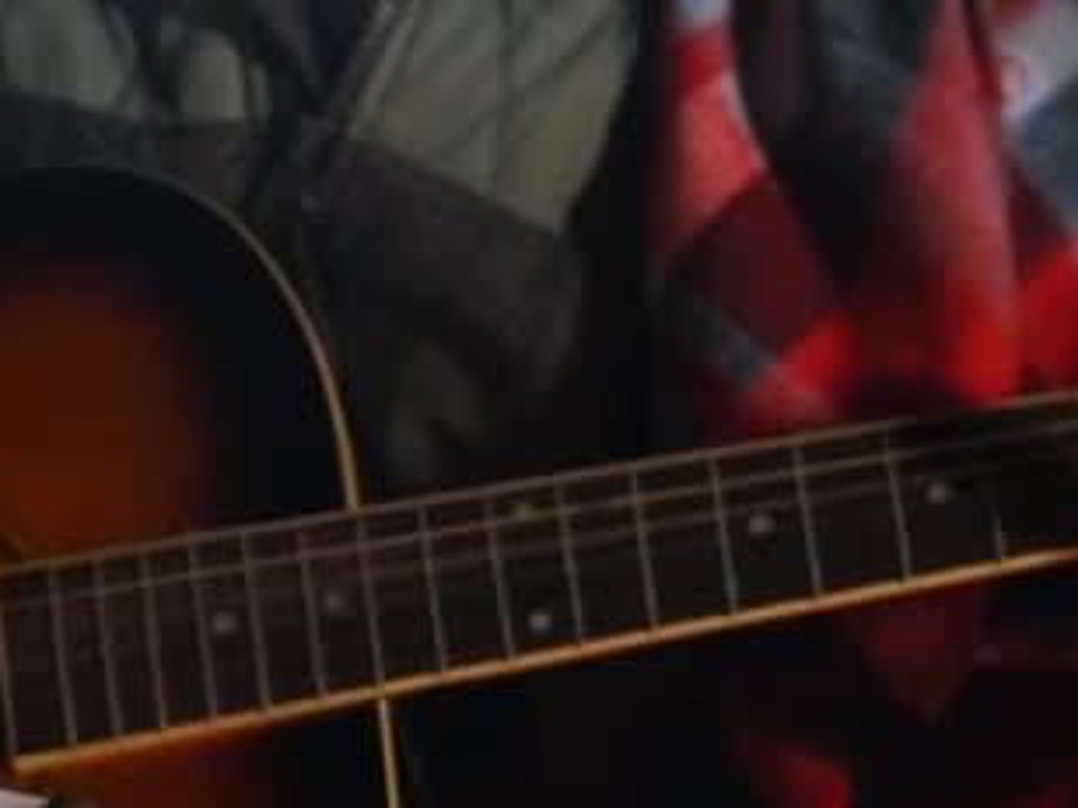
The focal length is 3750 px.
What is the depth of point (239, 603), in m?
1.187
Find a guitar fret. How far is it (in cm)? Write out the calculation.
Position in the image: (127, 641)
Edges: (117, 557), (138, 729)
Size in pixels = sqrt((138 - 117)^2 + (729 - 557)^2) = 173 px
Physical size: about 5.5 cm
Distance = focal length * physical size / size in pixels = 3750 * 5.5 / 173 = 119.2 cm
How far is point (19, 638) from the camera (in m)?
1.182
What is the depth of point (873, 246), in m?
1.221
